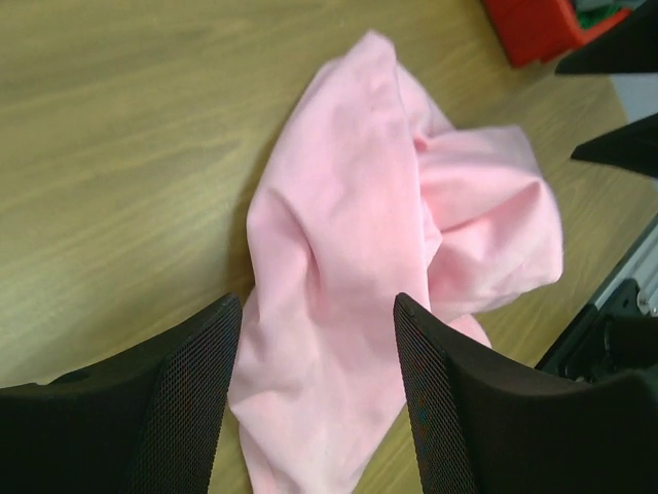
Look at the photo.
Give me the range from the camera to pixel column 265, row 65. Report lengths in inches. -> ~11.8 in.
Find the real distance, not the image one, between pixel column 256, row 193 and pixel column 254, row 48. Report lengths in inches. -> ~4.8 in.
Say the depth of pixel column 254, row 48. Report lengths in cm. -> ~29.8 cm.
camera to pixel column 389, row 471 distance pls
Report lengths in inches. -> ~12.2 in.
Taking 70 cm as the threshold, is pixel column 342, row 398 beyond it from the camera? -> No.
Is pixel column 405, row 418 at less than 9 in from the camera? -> No.
